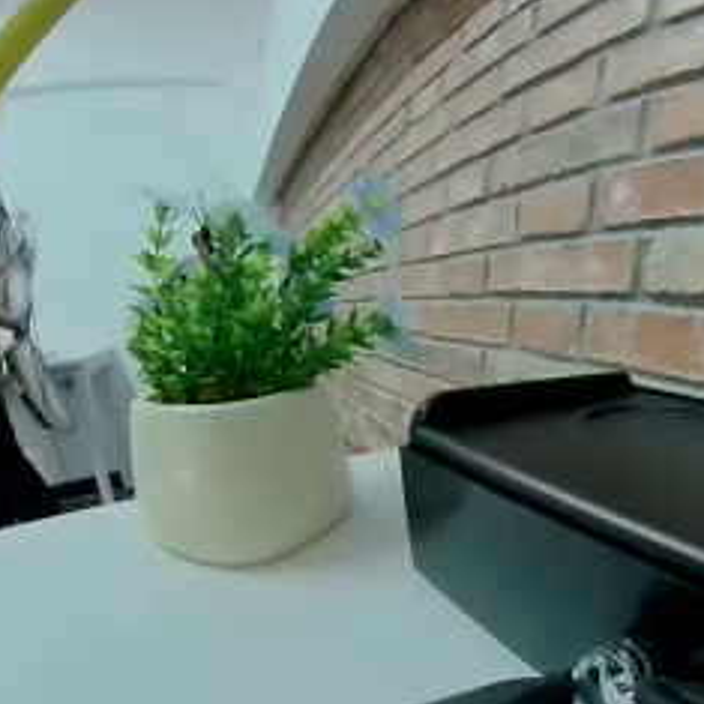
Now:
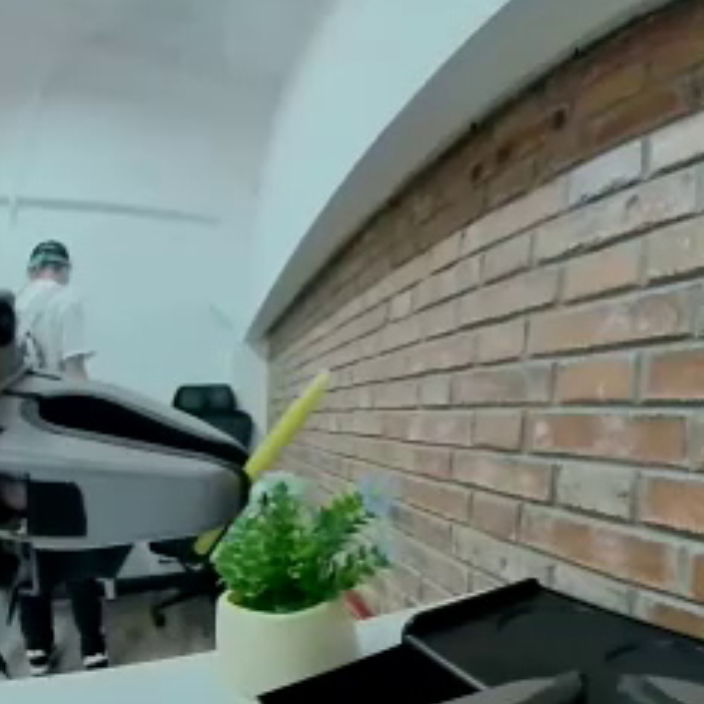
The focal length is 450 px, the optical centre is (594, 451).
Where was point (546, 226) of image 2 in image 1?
out of view
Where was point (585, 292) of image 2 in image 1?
[695, 4]
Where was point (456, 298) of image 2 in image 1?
[499, 64]
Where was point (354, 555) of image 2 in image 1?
[340, 318]
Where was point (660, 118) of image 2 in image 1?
out of view
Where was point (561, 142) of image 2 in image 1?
out of view
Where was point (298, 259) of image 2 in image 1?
[303, 84]
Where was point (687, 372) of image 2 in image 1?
out of view
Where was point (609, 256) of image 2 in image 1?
out of view
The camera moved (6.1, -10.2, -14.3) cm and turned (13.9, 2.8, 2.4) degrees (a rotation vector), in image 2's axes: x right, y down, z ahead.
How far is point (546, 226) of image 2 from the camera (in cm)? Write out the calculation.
Same point in image 1: out of view, so can't triangulate
Depth: about 53.3 cm
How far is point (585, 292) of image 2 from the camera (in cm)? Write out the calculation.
Same point in image 1: (695, 4)
Lens distortion: too large to triangulate
Depth: about 48.6 cm
